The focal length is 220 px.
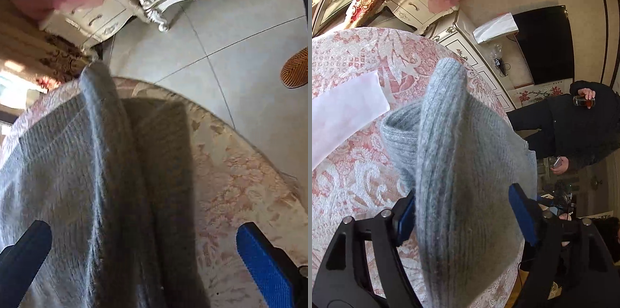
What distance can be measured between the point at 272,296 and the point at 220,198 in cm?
8.2

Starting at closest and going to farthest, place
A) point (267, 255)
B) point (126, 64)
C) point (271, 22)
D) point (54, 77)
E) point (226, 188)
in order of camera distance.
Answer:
point (267, 255) → point (226, 188) → point (271, 22) → point (54, 77) → point (126, 64)

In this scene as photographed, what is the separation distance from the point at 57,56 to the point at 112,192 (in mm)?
1321

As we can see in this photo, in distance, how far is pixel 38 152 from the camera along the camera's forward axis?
213 millimetres

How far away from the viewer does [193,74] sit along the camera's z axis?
3.400ft

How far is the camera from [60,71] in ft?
3.772

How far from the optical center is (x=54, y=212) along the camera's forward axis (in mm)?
182

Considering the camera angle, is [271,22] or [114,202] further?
[271,22]

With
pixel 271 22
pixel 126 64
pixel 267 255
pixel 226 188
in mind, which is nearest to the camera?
pixel 267 255

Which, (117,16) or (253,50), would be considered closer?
(253,50)

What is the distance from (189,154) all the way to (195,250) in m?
0.068

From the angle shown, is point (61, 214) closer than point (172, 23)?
Yes

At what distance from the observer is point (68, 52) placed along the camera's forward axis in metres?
1.273

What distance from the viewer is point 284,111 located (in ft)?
2.513

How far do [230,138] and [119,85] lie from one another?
0.123m

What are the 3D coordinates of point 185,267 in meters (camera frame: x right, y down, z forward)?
(0.022, 0.078, 0.138)

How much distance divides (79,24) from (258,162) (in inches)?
57.44

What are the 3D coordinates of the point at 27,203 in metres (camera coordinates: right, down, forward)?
(-0.130, 0.052, 0.201)

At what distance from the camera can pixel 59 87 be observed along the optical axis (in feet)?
0.972

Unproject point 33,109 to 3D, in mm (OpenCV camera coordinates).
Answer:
(-206, -76, 336)

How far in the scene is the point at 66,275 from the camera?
160mm

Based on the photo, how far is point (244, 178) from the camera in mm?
137

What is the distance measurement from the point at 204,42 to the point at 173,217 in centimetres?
110.8
